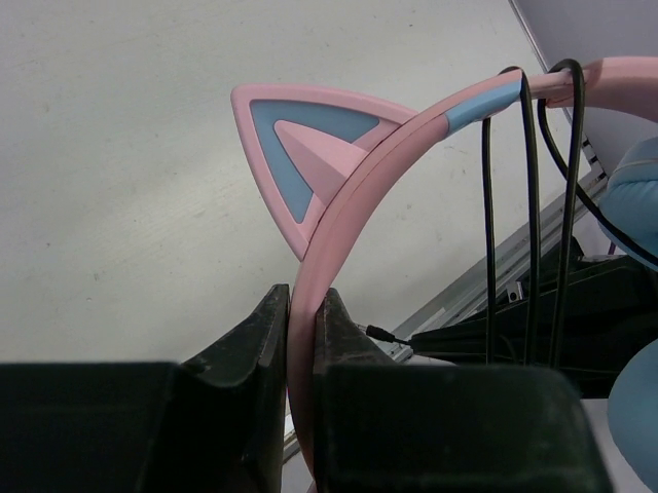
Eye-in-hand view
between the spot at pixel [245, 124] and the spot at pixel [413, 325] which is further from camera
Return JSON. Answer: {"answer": "spot at pixel [413, 325]"}
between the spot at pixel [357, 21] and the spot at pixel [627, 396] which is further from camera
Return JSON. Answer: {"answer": "spot at pixel [357, 21]"}
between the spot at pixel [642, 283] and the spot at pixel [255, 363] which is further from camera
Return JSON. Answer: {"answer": "spot at pixel [642, 283]"}
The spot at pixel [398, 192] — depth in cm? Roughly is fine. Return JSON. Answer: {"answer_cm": 47}
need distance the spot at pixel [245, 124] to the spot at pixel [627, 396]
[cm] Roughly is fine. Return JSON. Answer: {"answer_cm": 17}
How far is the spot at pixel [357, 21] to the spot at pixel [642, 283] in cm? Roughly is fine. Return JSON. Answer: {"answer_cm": 42}
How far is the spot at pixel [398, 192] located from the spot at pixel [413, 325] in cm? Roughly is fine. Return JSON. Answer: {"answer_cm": 15}
